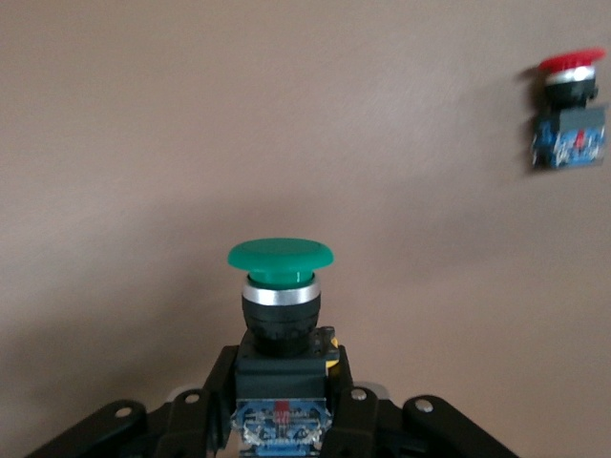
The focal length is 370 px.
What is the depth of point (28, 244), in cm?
28.1
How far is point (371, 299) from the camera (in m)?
0.301
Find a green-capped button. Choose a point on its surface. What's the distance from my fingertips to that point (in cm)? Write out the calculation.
Where the fingertips would meet: pixel (283, 364), depth ≈ 16.4 cm
Green-capped button: pixel (277, 262), depth ≈ 12.5 cm
Forward = object depth − fingertip depth = 12.5 − 16.4 = -3.9 cm
Right of the fingertips ≈ 0.1 cm
Down from the fingertips ≈ -4.9 cm
Straight-line distance = √(forward² + right² + down²) = √((-3.9)² + 0.1² + (-4.9)²) = 6.3 cm
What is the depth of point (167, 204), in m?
0.281
